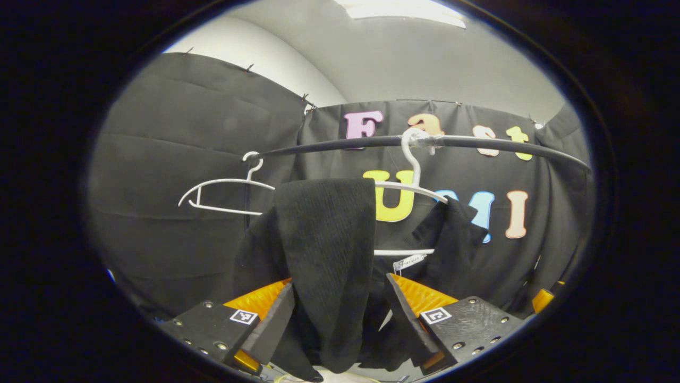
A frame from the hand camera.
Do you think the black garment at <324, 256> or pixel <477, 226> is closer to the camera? The black garment at <324, 256>.
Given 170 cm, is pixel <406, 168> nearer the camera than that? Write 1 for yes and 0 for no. 1
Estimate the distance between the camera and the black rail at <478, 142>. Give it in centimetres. 17.4 cm.
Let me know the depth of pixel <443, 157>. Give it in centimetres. 80.6 cm.
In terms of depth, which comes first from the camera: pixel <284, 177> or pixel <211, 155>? Pixel <211, 155>.
